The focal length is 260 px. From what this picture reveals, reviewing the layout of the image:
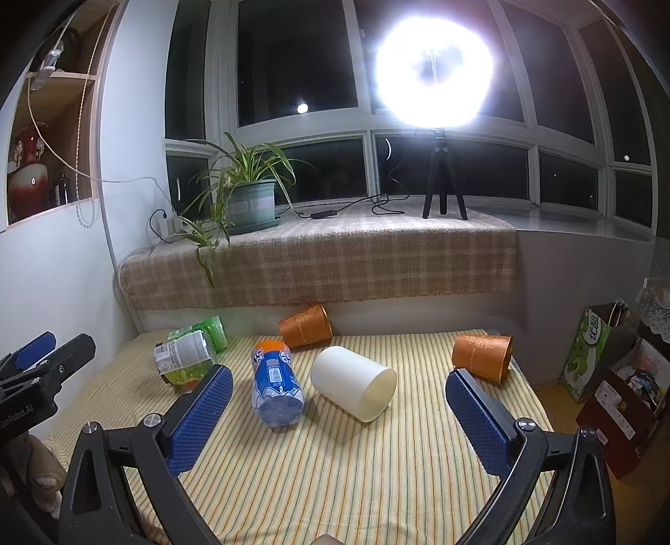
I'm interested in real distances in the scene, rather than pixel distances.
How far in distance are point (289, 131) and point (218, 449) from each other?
1.21m

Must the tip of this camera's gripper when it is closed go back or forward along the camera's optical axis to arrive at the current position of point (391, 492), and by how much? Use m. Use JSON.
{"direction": "forward", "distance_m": 0.070}

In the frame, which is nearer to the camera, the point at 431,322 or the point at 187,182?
the point at 431,322

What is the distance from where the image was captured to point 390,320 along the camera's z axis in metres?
0.49

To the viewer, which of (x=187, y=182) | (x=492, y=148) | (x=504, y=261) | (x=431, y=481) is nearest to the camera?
(x=431, y=481)

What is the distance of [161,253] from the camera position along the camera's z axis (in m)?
0.50

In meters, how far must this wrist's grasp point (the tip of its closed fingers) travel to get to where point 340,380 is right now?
0.17

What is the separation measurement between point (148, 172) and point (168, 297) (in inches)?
17.72

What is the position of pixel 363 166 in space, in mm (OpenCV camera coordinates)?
(124, -575, 1088)

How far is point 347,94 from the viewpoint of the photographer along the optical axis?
936mm

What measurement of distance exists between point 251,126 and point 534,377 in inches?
58.59

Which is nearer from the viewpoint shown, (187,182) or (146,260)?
(146,260)

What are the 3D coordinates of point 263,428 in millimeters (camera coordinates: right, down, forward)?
(-96, 178, 292)

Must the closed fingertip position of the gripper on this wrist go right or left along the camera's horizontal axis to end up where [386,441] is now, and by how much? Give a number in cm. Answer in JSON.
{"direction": "right", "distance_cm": 5.8}

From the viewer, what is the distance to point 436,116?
411mm

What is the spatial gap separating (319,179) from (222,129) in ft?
1.86

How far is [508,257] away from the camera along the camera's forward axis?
40.9 cm

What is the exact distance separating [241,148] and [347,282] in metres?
0.44

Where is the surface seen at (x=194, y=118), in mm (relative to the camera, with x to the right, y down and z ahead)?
(-710, -858, 923)

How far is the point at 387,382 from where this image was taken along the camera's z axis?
0.29 meters

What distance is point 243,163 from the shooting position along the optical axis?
0.54 meters

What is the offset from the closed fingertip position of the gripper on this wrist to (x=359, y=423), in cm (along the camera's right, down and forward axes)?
(2.7, 12.9, 16.4)

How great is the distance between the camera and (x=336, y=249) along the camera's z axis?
1.450ft

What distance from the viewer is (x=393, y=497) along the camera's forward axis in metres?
0.19

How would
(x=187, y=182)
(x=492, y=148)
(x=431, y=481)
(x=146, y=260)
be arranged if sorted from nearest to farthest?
1. (x=431, y=481)
2. (x=146, y=260)
3. (x=187, y=182)
4. (x=492, y=148)

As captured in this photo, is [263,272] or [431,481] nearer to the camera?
[431,481]

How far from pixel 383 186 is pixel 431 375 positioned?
3.194 feet
